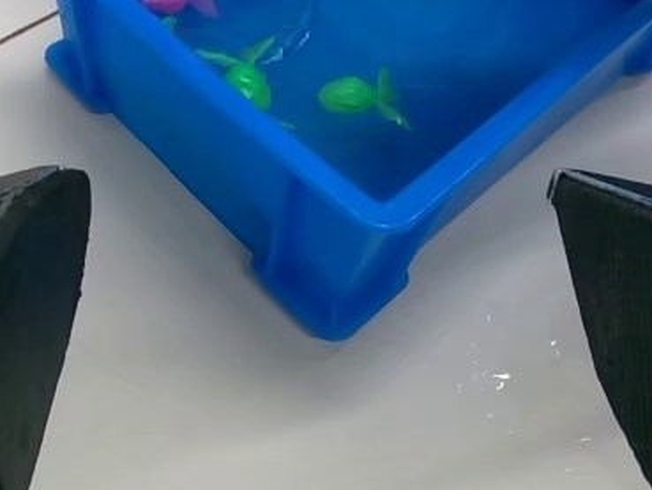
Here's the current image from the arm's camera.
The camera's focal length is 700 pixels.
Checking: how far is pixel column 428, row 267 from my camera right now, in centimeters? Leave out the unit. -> 27.9
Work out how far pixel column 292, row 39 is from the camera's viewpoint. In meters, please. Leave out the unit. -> 0.316
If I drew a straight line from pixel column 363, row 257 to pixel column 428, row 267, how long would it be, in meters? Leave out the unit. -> 0.077
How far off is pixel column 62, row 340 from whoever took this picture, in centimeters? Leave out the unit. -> 8.5
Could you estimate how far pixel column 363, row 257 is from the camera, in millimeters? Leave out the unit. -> 209
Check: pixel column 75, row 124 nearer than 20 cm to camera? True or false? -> False.
